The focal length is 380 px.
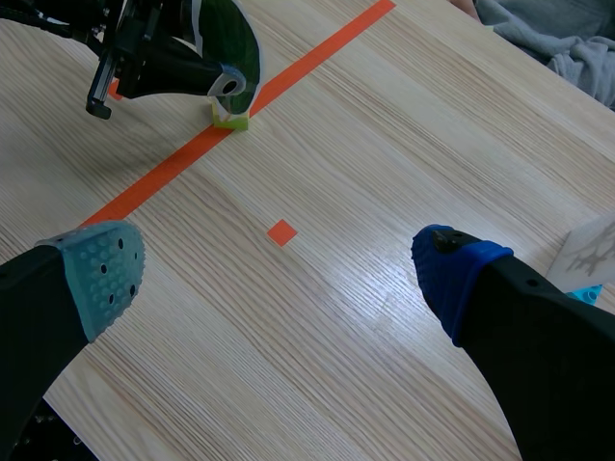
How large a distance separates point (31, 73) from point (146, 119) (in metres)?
0.122

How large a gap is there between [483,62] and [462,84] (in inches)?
2.05

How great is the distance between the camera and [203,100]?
375 millimetres

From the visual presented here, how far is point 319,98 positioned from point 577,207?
0.293 metres

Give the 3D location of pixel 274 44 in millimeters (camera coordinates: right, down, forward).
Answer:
(-37, -206, 416)

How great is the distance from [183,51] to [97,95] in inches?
2.46

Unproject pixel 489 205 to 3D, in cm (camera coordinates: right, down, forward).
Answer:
(18.1, -2.4, 37.1)

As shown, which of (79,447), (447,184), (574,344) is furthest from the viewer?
(447,184)

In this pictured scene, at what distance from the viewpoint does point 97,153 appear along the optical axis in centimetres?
33.9

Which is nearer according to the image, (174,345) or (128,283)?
(128,283)

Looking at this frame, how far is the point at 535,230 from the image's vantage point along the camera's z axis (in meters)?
0.367

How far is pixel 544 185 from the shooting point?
39.0 centimetres

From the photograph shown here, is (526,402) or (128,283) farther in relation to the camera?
(128,283)

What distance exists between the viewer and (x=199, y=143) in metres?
0.356

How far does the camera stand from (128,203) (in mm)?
324

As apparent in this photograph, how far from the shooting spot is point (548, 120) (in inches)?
16.75

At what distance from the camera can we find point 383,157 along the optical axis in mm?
377
